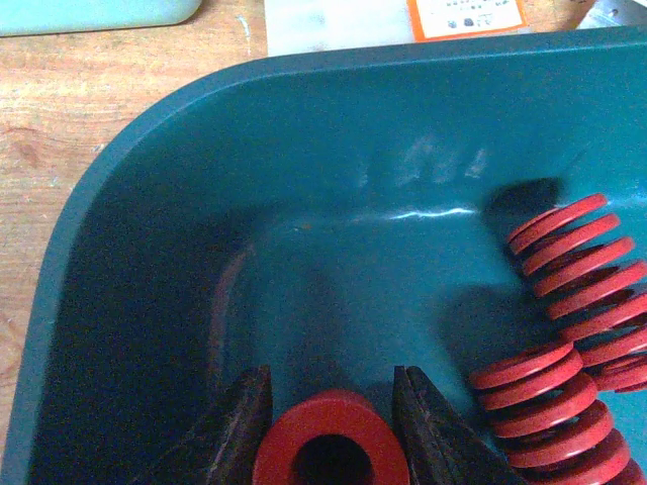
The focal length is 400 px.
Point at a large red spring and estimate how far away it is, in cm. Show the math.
Pixel: (556, 431)
Opposite edges: (508, 455), (603, 405)
Size in the image = sqrt((603 - 508)**2 + (455 - 405)**2) = 107 px
True size ~ 2.7 cm
Distance = focal length * true size / size in the image = 400 * 2.7 / 107 = 10.1 cm
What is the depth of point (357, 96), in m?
0.091
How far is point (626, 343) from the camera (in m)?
0.099
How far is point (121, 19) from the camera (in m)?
0.162
